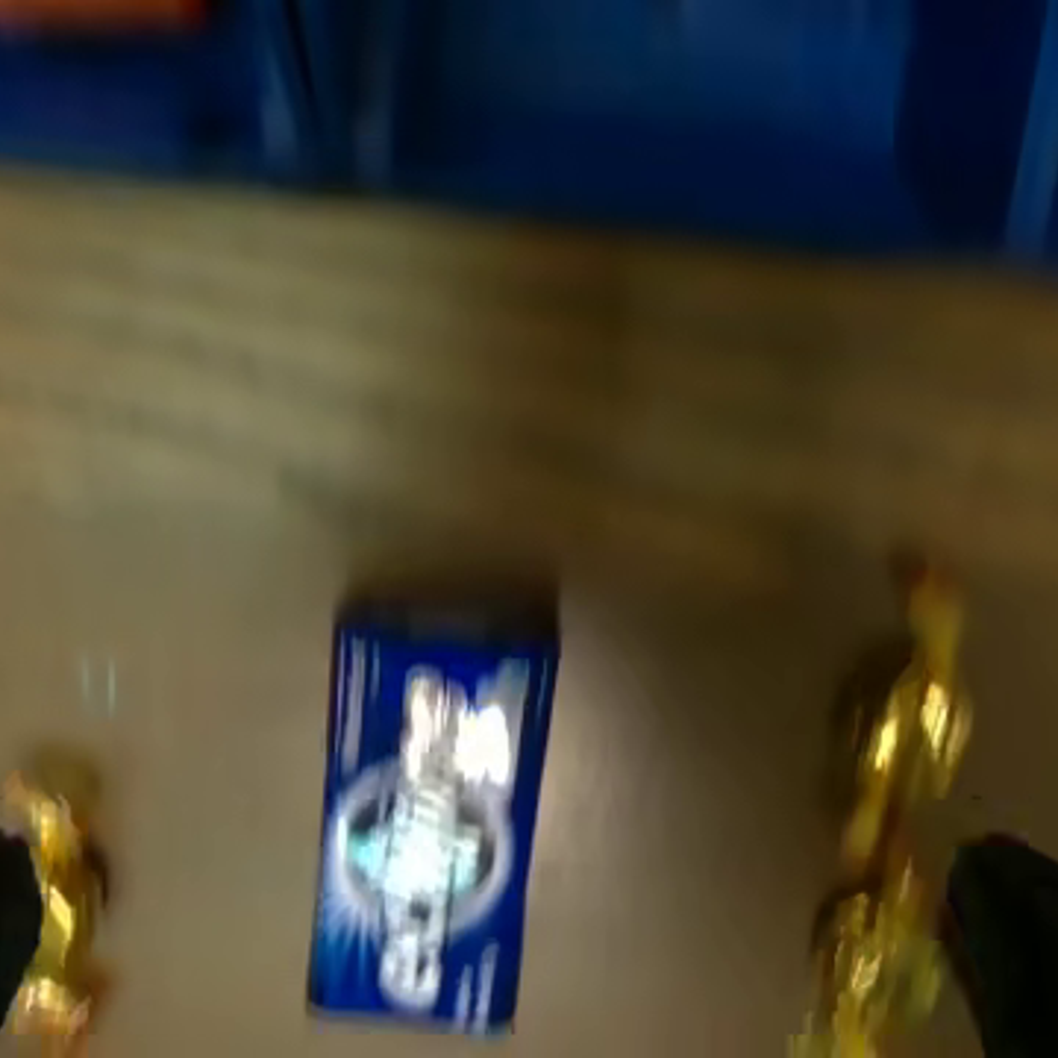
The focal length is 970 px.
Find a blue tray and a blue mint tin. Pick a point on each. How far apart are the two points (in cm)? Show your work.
Blue tray: pixel (180, 101), depth ≈ 14.5 cm
Blue mint tin: pixel (442, 662), depth ≈ 16.3 cm
Offset in the image plane ≈ 9.5 cm
Depth offset = 16.3 - 14.5 = 1.8 cm
Straight-line distance = √(offset in the image plane² + depth offset²) = √(9.5² + 1.8²) = 9.7 cm
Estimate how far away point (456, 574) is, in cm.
18.4
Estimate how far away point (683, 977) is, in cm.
19.7
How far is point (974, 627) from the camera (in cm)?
18.8
